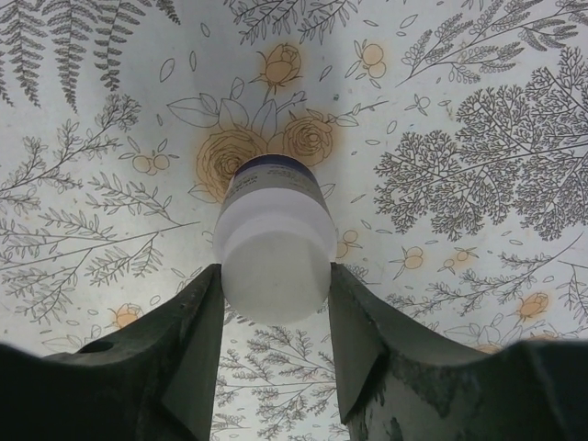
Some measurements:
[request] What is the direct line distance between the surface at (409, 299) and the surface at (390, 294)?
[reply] 0.5 in
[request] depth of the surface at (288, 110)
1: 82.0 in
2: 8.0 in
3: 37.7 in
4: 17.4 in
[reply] 2
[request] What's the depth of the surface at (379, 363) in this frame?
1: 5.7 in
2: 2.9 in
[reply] 2
